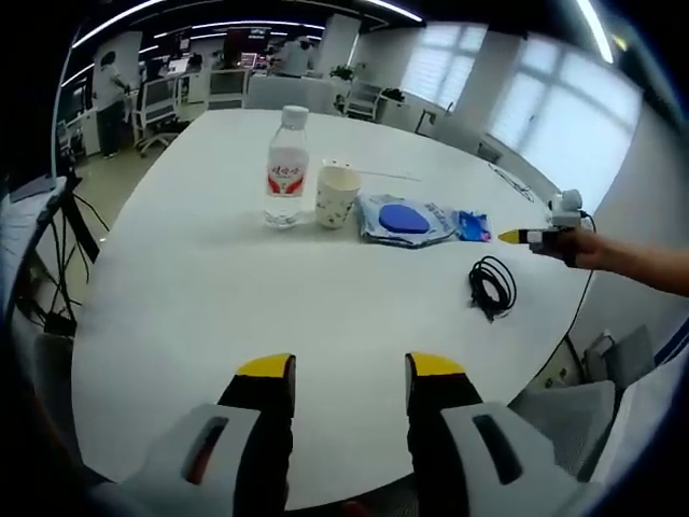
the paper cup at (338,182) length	9.8 cm
